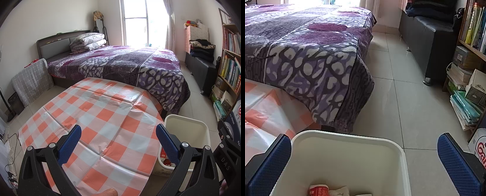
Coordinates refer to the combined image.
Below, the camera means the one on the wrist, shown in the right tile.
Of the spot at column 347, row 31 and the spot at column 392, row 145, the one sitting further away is the spot at column 347, row 31.
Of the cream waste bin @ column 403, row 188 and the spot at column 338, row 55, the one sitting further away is the spot at column 338, row 55.
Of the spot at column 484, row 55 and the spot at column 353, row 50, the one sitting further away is the spot at column 484, row 55.
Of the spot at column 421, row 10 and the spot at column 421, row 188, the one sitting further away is the spot at column 421, row 10.
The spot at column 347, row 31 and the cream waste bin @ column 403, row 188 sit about 65.2 cm from each other.
